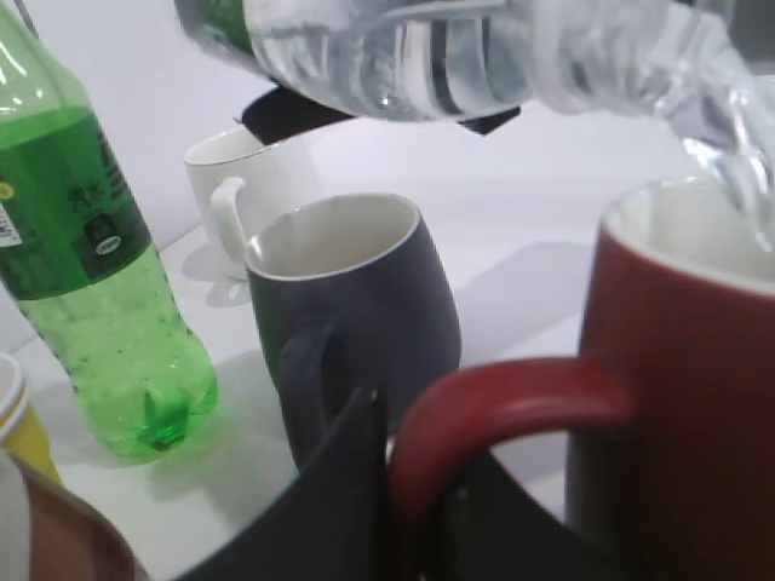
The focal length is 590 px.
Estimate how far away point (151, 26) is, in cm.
48.6
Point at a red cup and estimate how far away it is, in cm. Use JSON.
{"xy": [662, 400], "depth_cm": 8.1}
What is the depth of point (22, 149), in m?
0.212
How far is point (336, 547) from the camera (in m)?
0.066
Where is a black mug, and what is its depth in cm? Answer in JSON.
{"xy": [354, 303], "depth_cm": 22.4}
